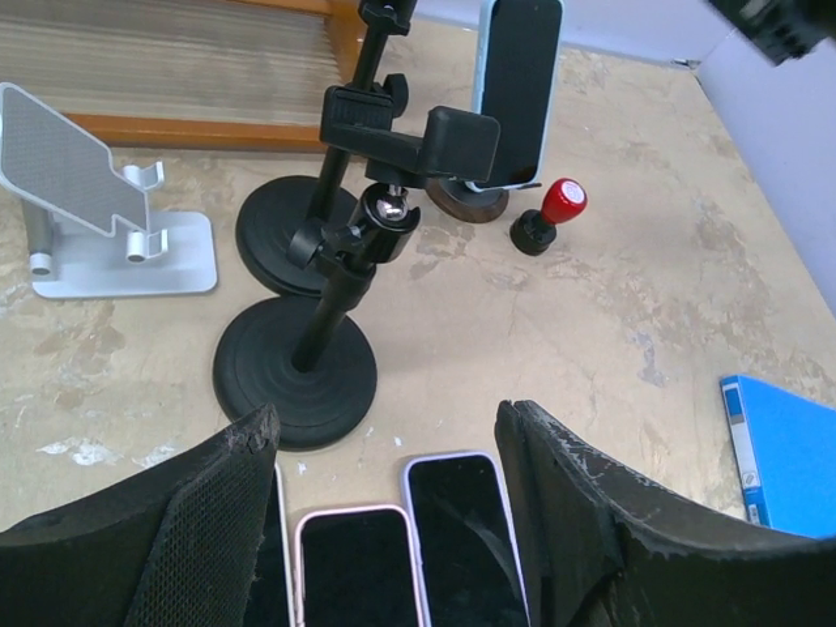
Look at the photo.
How far must the jaws travel forward to reach the level of the stand at (50, 150)? Use inches. Roughly is fine.
Answer: Roughly 7 inches.
How far left/right must the TCP travel to sit in line with the stand at (50, 150)? Use inches. Roughly is fine.
Answer: Left: 7 inches.
